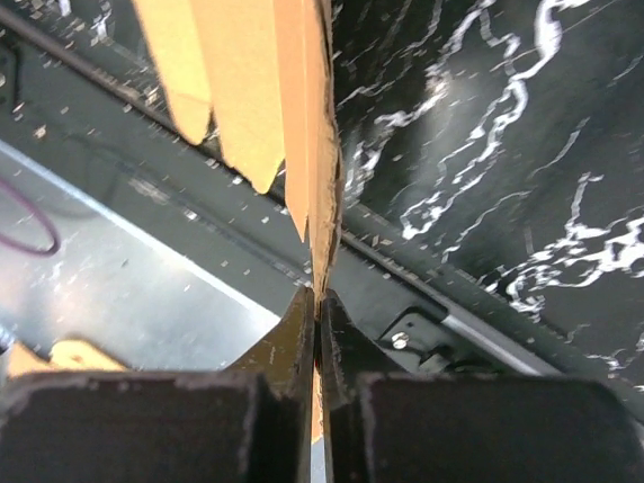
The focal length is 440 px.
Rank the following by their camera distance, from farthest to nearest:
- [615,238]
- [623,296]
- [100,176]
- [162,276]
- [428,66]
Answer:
[162,276]
[100,176]
[623,296]
[615,238]
[428,66]

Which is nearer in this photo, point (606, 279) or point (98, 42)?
point (606, 279)

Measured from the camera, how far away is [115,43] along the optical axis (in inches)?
13.99

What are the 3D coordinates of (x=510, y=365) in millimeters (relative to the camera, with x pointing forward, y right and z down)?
(403, 174, 114)

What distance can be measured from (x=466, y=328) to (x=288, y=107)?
0.25 meters

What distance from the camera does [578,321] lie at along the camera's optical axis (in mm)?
366

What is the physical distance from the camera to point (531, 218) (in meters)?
0.33

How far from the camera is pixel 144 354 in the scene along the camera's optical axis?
571mm

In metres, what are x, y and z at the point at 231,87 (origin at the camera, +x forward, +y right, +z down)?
(0.338, -0.070, -0.118)

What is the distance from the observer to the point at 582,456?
30 millimetres

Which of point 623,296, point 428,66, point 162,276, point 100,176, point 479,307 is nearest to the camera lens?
point 428,66

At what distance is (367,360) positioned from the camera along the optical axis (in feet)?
0.28

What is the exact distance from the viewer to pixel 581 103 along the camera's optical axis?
28.1 cm

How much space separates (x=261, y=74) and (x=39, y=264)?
398 millimetres

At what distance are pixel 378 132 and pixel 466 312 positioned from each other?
0.614ft

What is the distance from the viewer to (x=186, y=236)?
43.9 centimetres

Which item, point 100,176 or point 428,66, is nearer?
point 428,66

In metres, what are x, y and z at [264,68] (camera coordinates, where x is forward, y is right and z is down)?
(0.317, -0.042, -0.125)

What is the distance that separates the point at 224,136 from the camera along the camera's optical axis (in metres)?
0.37

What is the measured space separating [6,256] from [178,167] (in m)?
0.32

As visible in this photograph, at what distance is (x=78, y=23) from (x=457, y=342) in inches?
16.76

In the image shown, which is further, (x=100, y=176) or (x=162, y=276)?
(x=162, y=276)

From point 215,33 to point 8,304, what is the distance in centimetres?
51.7
